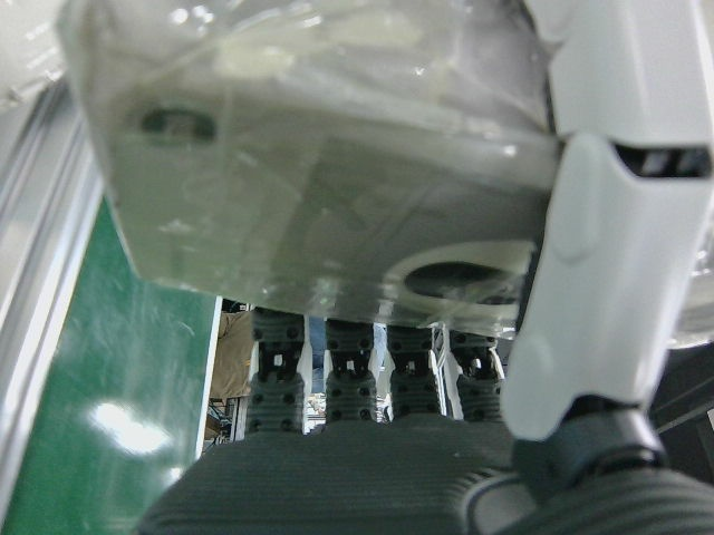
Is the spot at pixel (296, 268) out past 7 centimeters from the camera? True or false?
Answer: True.
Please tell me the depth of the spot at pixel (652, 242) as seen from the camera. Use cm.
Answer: About 7.0 centimeters.
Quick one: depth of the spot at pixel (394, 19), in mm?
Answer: About 84 millimeters.
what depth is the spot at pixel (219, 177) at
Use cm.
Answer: About 9.7 centimeters.
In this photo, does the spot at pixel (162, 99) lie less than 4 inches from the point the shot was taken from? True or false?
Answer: True.
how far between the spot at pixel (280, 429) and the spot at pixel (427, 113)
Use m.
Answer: About 0.105 meters.
